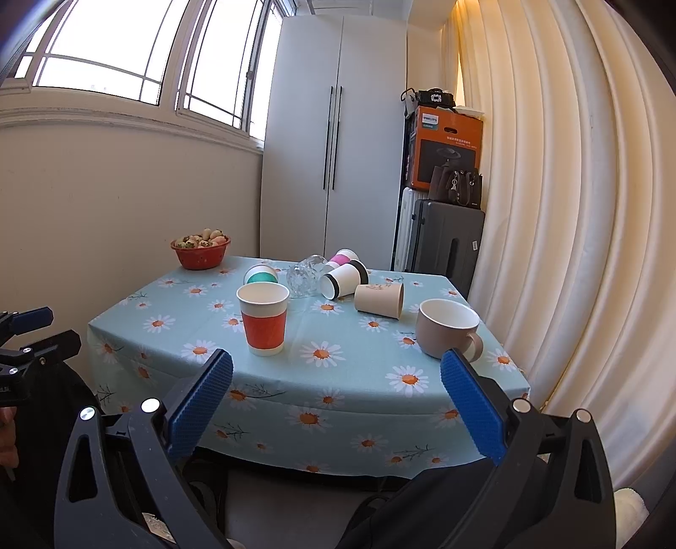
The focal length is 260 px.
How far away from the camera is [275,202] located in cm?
183.7

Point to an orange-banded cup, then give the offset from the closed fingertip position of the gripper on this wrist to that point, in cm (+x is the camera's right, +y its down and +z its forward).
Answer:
(264, 318), offset (-9.4, 1.2, 20.2)

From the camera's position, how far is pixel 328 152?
1680mm

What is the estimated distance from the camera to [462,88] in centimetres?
142.8

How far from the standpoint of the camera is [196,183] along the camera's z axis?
3.513 ft

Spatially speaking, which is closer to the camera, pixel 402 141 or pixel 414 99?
pixel 414 99

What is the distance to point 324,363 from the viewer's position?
0.357m

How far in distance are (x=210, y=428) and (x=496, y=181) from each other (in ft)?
4.977

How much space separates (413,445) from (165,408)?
38.8cm

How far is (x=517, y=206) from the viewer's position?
94.2cm

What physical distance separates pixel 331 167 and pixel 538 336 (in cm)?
161.8

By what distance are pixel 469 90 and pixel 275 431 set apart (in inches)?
85.47

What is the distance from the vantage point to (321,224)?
186.7cm

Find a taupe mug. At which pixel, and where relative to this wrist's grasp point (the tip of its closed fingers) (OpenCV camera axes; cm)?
(448, 328), offset (15.9, 3.1, 20.8)

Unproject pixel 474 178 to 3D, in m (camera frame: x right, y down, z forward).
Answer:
(0.792, -0.584, 1.242)

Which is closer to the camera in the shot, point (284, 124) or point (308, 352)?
point (308, 352)

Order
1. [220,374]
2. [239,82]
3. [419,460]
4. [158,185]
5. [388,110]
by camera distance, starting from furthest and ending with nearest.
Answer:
[388,110], [239,82], [158,185], [419,460], [220,374]

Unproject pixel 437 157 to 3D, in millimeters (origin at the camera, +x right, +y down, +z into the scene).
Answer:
(623, -752, 1364)

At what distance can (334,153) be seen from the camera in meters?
1.676
